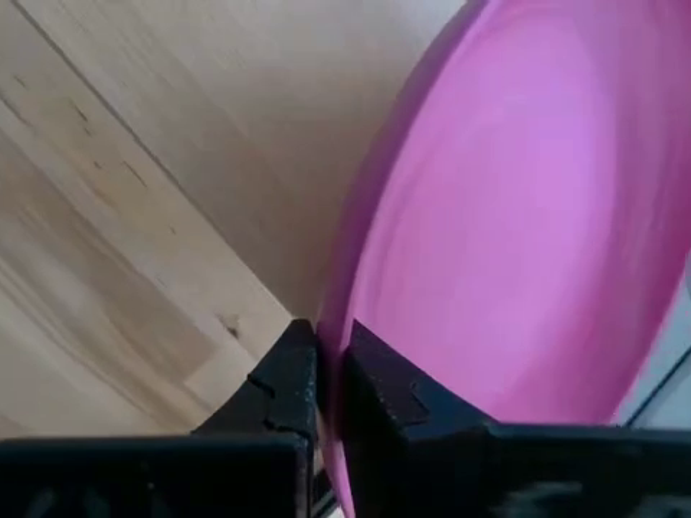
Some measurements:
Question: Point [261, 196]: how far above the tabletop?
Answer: about 148 mm

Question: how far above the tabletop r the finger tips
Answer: about 200 mm

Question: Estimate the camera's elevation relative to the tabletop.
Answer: about 290 mm

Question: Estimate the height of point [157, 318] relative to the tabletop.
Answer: about 0 mm

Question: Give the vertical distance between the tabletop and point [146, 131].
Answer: about 147 mm

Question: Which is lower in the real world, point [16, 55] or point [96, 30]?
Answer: point [16, 55]

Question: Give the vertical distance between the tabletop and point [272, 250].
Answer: about 147 mm

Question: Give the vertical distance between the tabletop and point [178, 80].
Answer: about 147 mm

